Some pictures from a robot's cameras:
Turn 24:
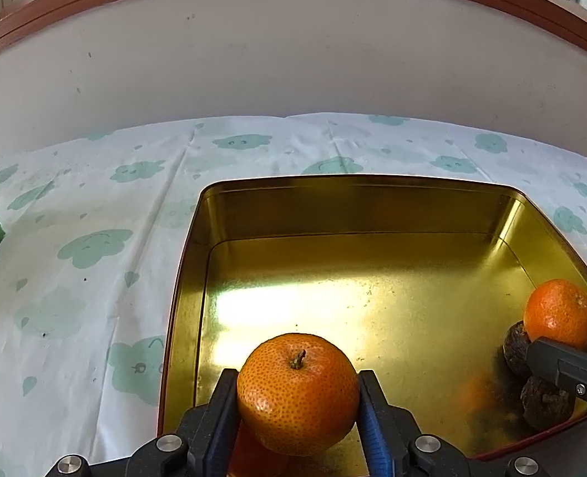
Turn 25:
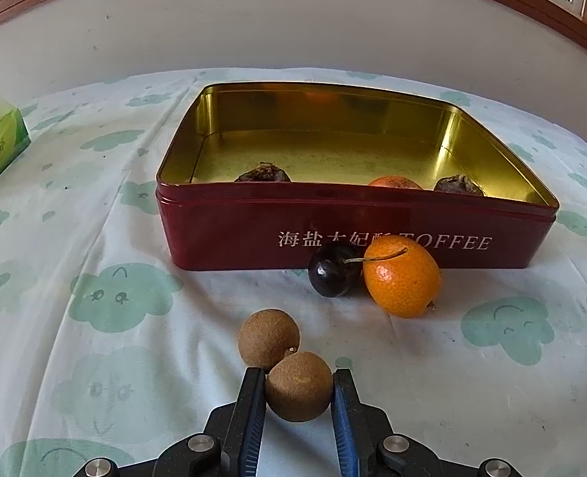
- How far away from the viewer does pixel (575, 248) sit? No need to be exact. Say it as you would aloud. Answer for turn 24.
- Twenty-five centimetres.
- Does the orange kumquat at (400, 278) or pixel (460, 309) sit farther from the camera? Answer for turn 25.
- Pixel (460, 309).
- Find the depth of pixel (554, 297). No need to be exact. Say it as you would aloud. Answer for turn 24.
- Thirteen centimetres.
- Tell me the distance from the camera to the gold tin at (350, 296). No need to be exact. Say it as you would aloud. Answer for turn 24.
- Twenty centimetres.
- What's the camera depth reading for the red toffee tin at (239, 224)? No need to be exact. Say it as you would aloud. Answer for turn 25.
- Sixteen centimetres.
